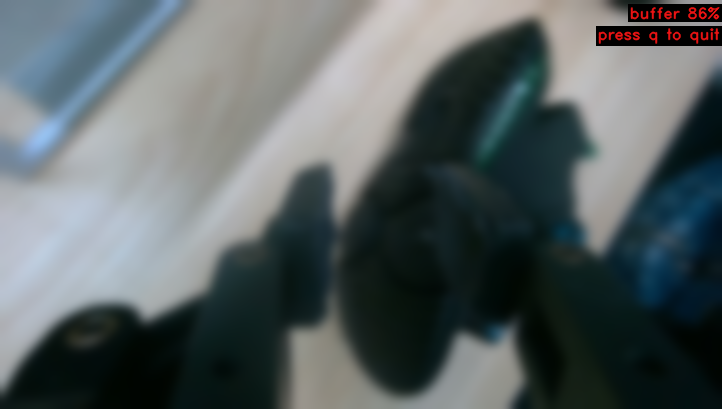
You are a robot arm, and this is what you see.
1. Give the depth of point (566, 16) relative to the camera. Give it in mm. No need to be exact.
251
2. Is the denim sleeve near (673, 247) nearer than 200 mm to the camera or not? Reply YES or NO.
NO
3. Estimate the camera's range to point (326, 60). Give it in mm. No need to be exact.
225
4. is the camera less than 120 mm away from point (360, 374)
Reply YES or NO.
NO
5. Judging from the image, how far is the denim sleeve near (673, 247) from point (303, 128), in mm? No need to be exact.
271
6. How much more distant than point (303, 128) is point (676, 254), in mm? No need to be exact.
42
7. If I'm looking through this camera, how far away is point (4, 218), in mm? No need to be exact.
192
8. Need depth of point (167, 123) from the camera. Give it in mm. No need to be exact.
208
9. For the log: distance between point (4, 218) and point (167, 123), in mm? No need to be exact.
95
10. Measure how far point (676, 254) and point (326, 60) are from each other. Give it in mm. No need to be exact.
277
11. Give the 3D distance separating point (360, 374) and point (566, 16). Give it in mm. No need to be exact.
268
